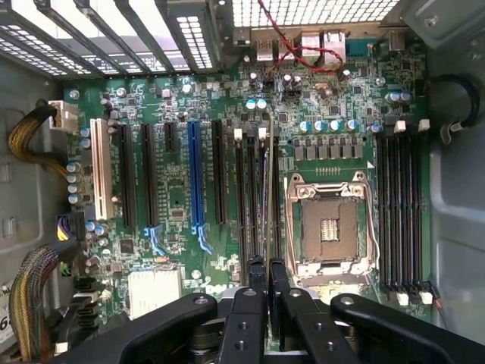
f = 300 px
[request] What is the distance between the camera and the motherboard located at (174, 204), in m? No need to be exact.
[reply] roughly 0.27 m
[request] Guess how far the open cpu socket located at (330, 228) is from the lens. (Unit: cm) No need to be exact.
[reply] roughly 26 cm
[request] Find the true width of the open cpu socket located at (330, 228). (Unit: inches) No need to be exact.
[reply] roughly 3 in
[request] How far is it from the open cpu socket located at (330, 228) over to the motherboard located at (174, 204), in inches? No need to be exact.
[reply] roughly 6 in
